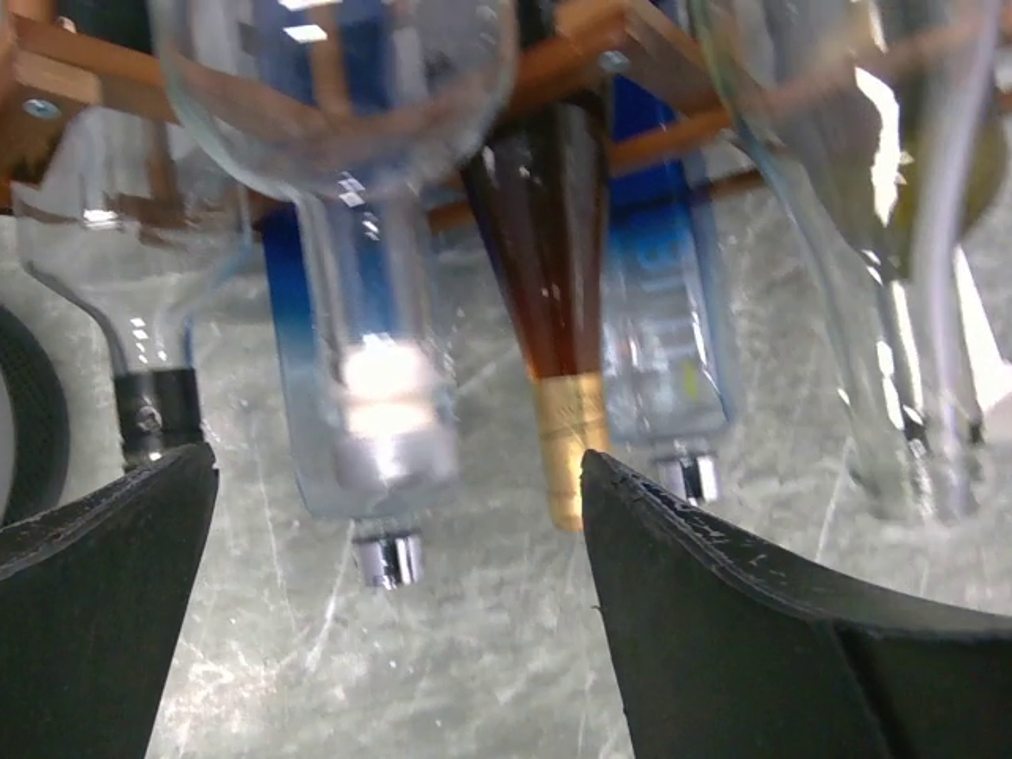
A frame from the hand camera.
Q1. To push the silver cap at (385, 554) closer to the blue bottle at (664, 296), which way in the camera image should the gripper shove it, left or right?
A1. right

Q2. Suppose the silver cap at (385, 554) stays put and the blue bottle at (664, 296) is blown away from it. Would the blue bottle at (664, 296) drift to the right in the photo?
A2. yes

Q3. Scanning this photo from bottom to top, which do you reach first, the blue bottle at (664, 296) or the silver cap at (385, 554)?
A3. the silver cap

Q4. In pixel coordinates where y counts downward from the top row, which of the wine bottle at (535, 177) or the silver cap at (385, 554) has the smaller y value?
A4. the wine bottle

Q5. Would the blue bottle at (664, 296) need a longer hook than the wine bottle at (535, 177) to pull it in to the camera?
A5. yes

